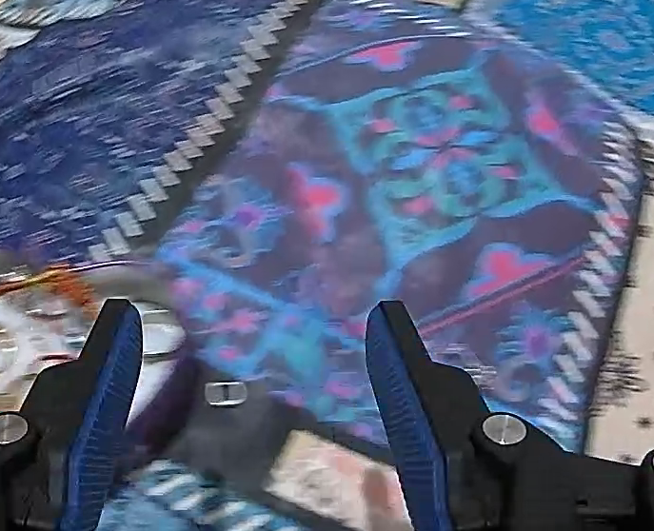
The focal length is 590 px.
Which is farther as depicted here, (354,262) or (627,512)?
(354,262)

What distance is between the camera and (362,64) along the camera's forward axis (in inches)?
11.39

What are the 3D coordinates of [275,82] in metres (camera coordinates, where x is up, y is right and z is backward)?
(0.093, -0.025, -0.289)

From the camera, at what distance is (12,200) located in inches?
9.98

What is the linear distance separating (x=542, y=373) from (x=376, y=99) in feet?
0.49

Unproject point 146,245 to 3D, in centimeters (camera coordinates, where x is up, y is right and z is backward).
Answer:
(0.7, -7.7, -24.4)

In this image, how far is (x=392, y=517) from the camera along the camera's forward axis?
19.7 cm

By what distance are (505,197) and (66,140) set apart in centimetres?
21.6

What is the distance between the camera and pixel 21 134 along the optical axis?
0.28m

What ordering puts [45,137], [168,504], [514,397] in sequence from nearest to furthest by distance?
[168,504] < [514,397] < [45,137]

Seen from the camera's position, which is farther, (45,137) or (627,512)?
(45,137)

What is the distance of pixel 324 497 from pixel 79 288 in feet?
0.38

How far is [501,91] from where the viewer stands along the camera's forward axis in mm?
290

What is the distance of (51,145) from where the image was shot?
271 mm

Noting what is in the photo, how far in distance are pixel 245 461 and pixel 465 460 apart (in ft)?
0.45

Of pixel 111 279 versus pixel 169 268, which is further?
pixel 169 268

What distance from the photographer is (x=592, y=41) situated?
1.551 ft

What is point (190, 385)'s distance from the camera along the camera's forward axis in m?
0.21

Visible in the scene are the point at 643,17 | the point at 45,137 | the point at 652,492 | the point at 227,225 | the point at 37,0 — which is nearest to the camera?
the point at 652,492

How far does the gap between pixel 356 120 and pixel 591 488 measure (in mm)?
226

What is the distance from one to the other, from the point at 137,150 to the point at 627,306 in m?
0.24

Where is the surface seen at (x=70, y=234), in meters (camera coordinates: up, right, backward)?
(0.012, -0.113, -0.243)

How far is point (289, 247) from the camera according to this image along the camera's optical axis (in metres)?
0.25
